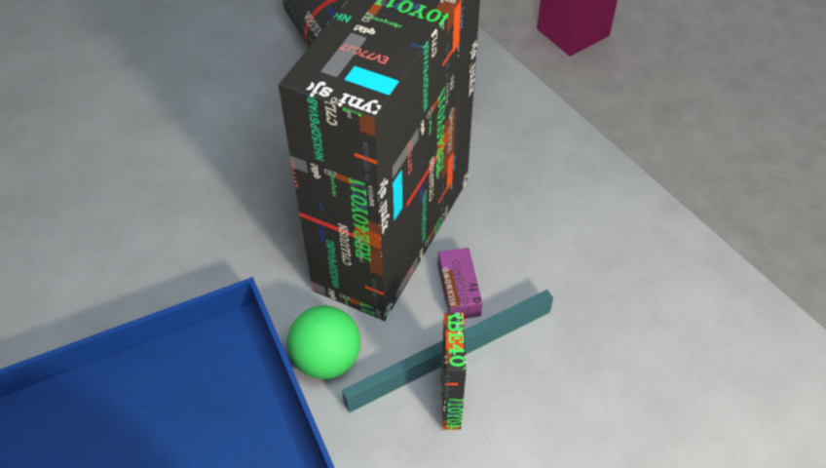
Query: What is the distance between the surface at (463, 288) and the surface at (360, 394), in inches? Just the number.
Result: 4.6
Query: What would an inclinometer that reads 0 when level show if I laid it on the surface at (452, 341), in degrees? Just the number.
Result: 0
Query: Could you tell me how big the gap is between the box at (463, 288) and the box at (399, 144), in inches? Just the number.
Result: 0.6
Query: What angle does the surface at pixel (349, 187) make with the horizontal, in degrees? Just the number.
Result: 90
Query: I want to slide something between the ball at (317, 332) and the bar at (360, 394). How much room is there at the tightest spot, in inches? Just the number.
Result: 0.5
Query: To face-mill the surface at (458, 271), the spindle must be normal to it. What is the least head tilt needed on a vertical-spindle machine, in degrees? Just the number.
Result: 0
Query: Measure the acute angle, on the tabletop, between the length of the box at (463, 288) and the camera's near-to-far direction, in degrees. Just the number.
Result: 9
